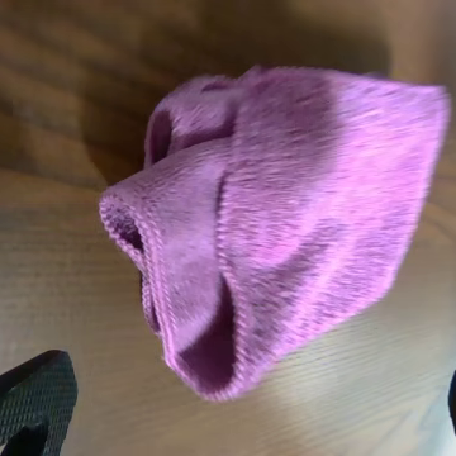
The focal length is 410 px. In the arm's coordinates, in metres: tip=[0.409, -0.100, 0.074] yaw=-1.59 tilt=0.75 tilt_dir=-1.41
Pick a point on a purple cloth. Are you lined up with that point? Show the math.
Purple cloth: pixel (262, 217)
Where the gripper would land if lowered vertically: (172, 314)
Gap right in the image ≈ 0.034 m
Gap up in the image ≈ 0.023 m
Image right, in the arm's axes = (cos(yaw), sin(yaw)) = (cos(-1.59), sin(-1.59)) = (-0.019, -1.000)
Image up, in the arm's axes = (-sin(yaw), cos(yaw)) = (1.000, -0.019)
Move = gap right · image right + gap up · image up = 0.034 · (-0.019, -1.000) + 0.023 · (1.000, -0.019) = (0.022, -0.034) m
New position = tip + move = (0.409, -0.100) + (0.022, -0.034) = (0.431, -0.134) m
Length of the move = √(0.022² + (-0.034)²) = 0.040 m
Lined up (within 0.02 m)? 0.040 ≥ 0.02, so no
